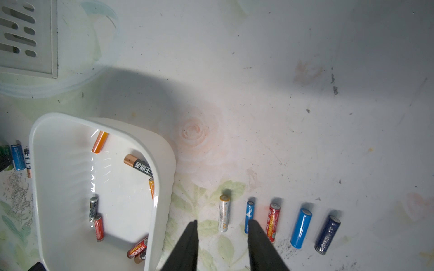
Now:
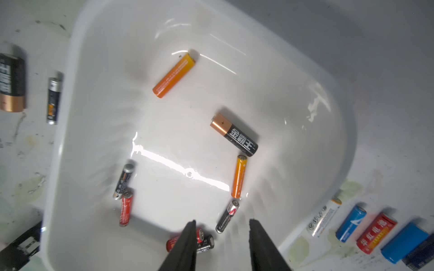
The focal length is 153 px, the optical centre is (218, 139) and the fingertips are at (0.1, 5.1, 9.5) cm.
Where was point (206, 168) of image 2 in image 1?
[136, 190]
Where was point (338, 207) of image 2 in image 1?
[225, 204]
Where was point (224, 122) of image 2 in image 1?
[130, 159]
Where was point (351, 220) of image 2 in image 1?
[246, 213]
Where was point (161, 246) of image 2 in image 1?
[124, 254]
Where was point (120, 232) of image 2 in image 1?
[95, 245]
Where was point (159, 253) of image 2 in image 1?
[124, 259]
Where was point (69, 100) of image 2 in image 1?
[35, 176]
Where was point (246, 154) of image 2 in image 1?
[151, 177]
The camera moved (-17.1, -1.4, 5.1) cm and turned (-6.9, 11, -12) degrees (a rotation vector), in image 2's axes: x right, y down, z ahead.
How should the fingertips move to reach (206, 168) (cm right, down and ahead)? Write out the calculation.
Match in image 1: (136, 190)
Lens distortion: small
Corrected for the turn = (136, 190) rotated by (6.9, -11, 12) degrees = (88, 153)
Disparity in x = 88 - 206 = -118 px
Pixels from centre = 88 - 218 = -130 px
Depth = (focal length * move right - pixels from centre * move ahead) / disparity = (153 * (-17.1) - (-130) * 5.1) / (-118) = (-2616.3 - (-663)) / (-118) = -1953.3 / (-118) = 16.6 cm
Right of the camera = (x - centre x) * depth / focal length = (206 - 218) * 16.6 / 153 = -1.3 cm
Down from the camera = (y - centre y) * depth / focal length = (168 - 139) * 16.6 / 153 = 3.1 cm
From the fingertips = (right, down, depth) - fingertips = (-1.3, 3.1, 16.6) - (0.1, 5.1, 9.5) = (-1.4, -2.0, 7.1) cm
Between the fingers? no
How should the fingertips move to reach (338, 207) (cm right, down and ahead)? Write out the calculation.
Match in image 1: (225, 204)
Lens distortion: small
Corrected for the turn = (225, 204) rotated by (6.9, -11, 12) degrees = (184, 181)
Disparity in x = 184 - 338 = -154 px
Pixels from centre = 184 - 218 = -34 px
Depth = (focal length * move right - pixels from centre * move ahead) / disparity = (153 * (-17.1) - (-34) * 5.1) / (-154) = (-2616.3 - (-173.4)) / (-154) = -2442.9 / (-154) = 15.9 cm
Right of the camera: about 12.5 cm
Down from the camera: about 6.6 cm
From the fingertips = (right, down, depth) - fingertips = (12.5, 6.6, 15.9) - (0.1, 5.1, 9.5) = (12.4, 1.5, 6.4) cm
Between the fingers? no
